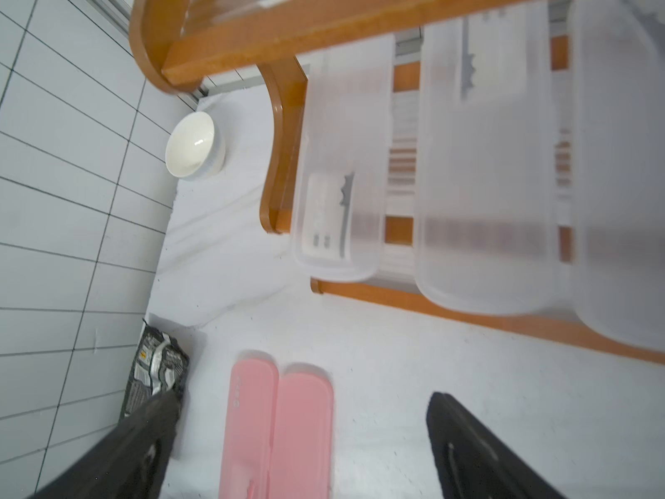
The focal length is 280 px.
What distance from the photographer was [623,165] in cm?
17.1

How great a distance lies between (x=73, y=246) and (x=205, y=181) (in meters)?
0.244

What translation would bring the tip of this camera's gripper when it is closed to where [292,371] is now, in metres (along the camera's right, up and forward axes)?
(-0.048, -0.109, 0.292)

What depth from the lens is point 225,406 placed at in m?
0.414

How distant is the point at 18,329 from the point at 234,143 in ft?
1.444

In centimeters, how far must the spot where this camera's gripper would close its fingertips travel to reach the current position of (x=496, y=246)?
15.2

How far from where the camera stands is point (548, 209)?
0.588ft

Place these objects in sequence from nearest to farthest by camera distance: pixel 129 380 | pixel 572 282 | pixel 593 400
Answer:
pixel 572 282
pixel 593 400
pixel 129 380

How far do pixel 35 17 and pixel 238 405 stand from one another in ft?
1.944

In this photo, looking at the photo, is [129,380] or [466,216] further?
[129,380]

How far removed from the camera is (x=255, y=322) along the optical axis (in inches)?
16.83

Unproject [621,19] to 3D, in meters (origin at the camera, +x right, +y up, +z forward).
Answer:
(0.173, 0.130, 0.188)

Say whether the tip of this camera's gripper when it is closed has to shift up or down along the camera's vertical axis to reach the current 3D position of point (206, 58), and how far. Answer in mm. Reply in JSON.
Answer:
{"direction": "up", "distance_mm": 138}

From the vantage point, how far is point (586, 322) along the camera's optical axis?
6.52 inches

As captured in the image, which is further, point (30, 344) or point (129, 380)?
point (129, 380)

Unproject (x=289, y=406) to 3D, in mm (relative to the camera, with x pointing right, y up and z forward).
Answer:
(-60, -199, 376)

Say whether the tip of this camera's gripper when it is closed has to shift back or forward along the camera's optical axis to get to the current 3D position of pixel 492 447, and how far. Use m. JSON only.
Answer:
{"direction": "back", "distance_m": 0.019}

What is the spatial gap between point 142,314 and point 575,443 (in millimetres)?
666

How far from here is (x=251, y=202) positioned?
48.7cm

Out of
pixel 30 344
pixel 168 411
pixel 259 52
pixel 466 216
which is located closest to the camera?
pixel 168 411

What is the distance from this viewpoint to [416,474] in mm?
313

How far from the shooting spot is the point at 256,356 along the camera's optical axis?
41.3 centimetres

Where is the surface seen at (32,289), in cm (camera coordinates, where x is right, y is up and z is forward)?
(-45.2, -5.6, 37.5)

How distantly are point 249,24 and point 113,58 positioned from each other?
1.666 ft

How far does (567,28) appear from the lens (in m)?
0.207

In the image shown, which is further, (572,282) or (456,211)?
(456,211)

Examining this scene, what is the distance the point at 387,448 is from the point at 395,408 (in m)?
0.042
